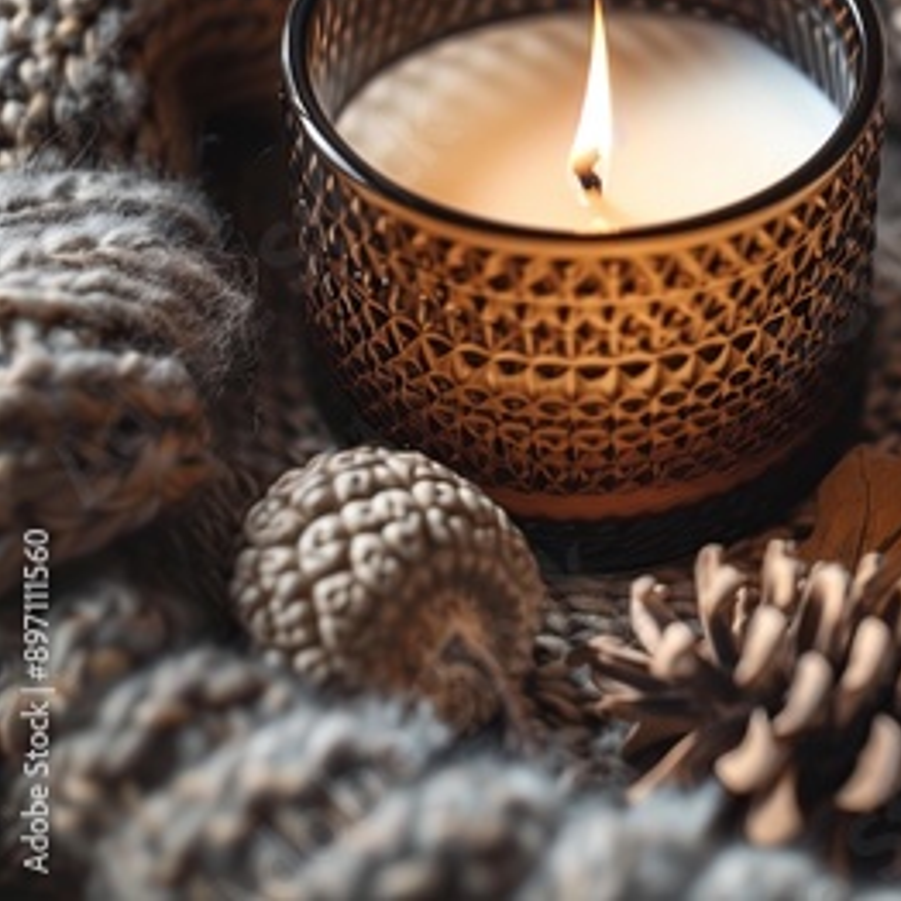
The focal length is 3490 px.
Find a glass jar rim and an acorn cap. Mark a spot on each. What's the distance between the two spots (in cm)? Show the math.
Glass jar rim: at (558, 235), depth ≈ 46.5 cm
Acorn cap: at (390, 582), depth ≈ 45.1 cm
Gap in the image plane ≈ 4.9 cm
Depth gap = 46.5 - 45.1 = 1.4 cm
Total distance = √(gap in the image plane² + depth gap²) = √(4.9² + 1.4²) = 5.1 cm
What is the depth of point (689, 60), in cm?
54.3
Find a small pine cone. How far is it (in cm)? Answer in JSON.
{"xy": [837, 706], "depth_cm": 44.6}
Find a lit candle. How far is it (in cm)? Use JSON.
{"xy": [596, 135], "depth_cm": 51.2}
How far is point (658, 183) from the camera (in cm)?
51.5
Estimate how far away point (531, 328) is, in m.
0.47
